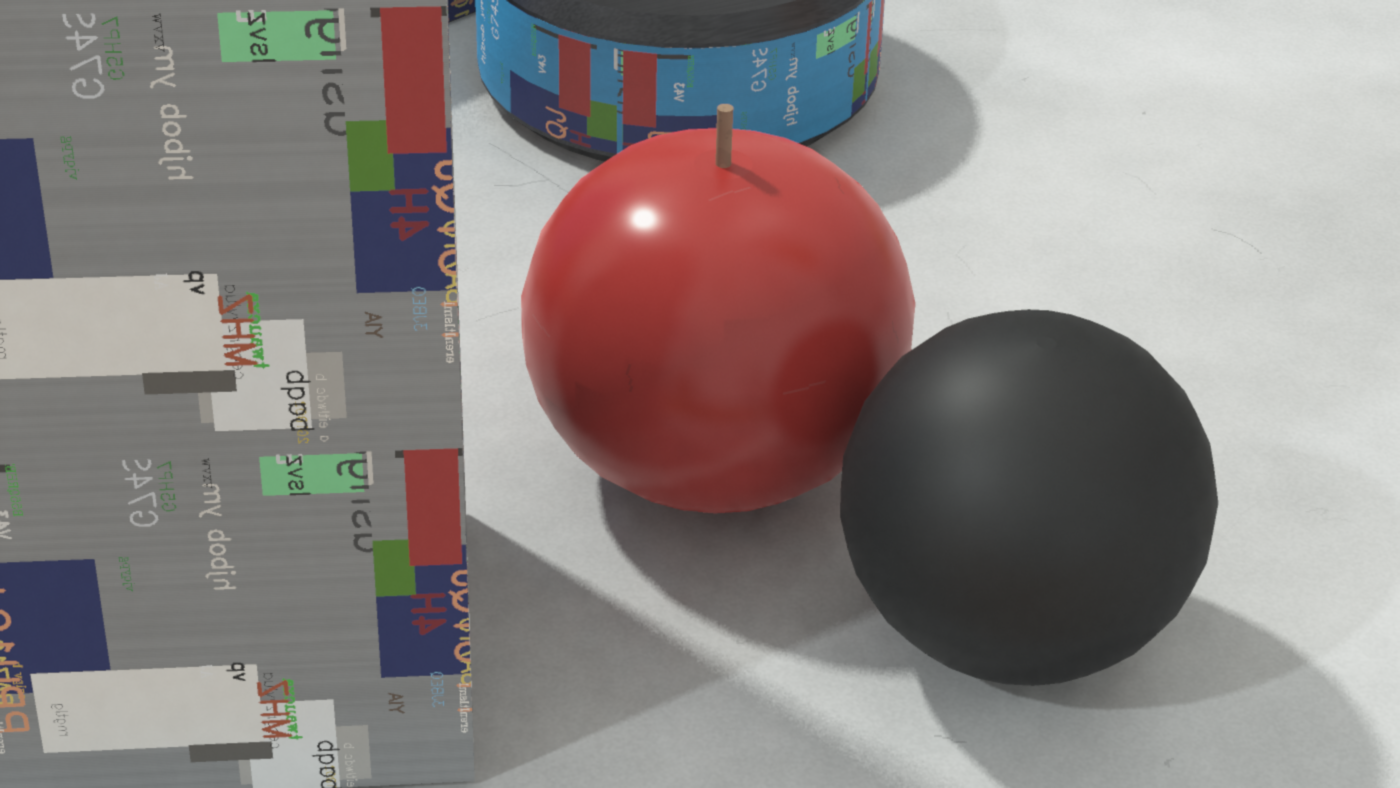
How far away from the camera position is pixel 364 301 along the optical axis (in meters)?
0.330

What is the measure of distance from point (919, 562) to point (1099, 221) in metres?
0.156

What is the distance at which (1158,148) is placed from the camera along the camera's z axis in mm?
535

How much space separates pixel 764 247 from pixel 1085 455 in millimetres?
63

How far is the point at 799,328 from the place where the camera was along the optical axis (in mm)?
399

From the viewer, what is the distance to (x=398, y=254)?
32.6cm

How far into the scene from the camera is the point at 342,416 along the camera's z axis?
0.340 metres

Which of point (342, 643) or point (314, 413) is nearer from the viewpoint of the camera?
point (314, 413)

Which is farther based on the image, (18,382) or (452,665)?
(452,665)

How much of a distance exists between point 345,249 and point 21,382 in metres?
0.046

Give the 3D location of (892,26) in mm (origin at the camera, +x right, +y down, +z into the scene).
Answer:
(43, -81, 575)

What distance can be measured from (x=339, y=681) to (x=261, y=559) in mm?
25

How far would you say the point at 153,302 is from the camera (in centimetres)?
32.7

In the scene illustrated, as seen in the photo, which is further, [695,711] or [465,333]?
[465,333]

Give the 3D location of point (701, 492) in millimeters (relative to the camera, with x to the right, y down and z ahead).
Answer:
(0, 16, 412)

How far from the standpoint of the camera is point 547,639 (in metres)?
0.408

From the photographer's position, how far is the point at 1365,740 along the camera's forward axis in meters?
0.394

